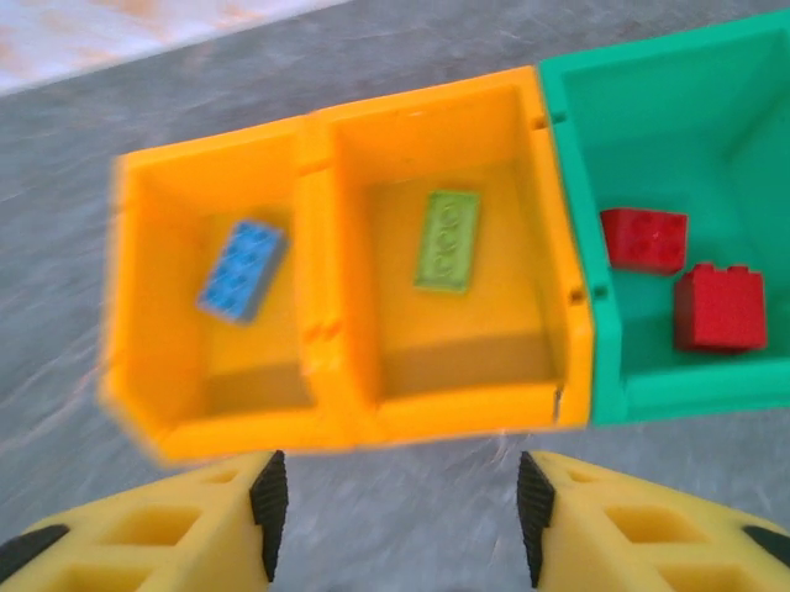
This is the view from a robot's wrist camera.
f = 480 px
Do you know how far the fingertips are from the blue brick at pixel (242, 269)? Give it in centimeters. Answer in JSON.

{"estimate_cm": 24.8}

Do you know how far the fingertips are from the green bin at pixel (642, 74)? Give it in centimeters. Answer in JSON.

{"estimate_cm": 24.3}

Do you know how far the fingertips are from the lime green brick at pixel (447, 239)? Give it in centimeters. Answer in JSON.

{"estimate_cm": 22.0}

